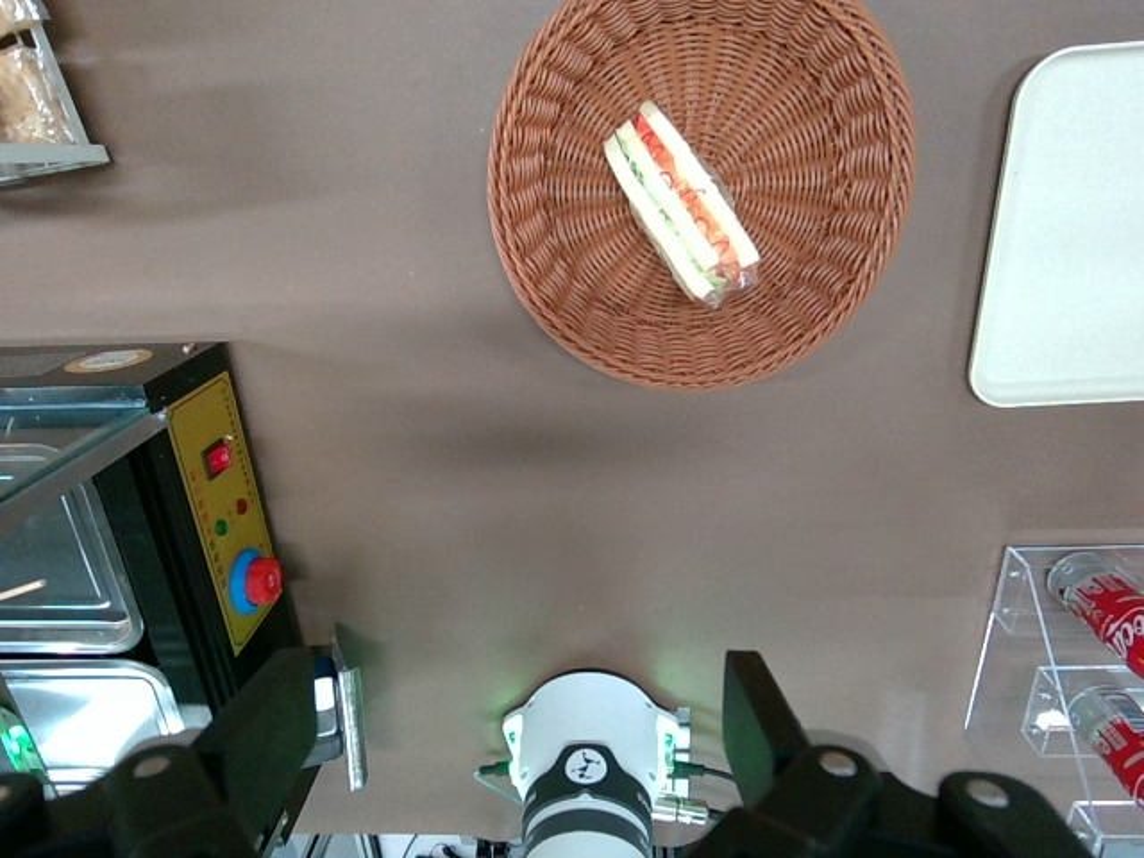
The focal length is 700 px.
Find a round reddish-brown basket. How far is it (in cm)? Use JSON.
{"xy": [556, 269], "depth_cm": 53.8}
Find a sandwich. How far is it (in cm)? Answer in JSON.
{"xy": [680, 201], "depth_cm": 45.0}
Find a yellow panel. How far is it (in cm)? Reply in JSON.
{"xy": [224, 519], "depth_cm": 57.8}
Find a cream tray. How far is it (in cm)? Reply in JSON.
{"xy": [1073, 235], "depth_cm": 52.9}
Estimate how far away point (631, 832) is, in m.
0.571
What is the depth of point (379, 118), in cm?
52.2
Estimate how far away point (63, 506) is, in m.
0.539
